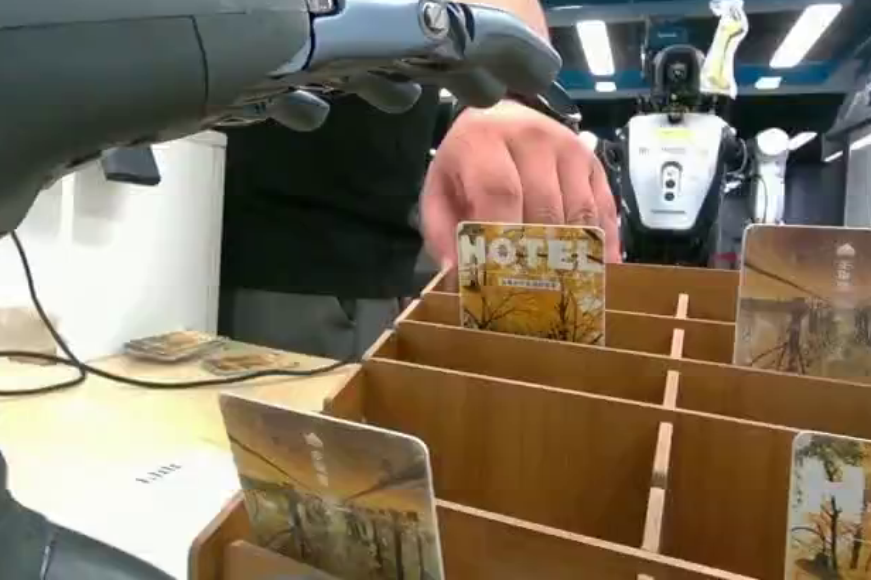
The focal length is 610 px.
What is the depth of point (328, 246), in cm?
79.2
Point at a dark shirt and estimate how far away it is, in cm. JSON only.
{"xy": [321, 187], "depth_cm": 76.9}
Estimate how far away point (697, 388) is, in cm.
19.0
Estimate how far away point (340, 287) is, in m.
0.806
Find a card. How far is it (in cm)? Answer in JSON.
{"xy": [529, 265], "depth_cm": 22.5}
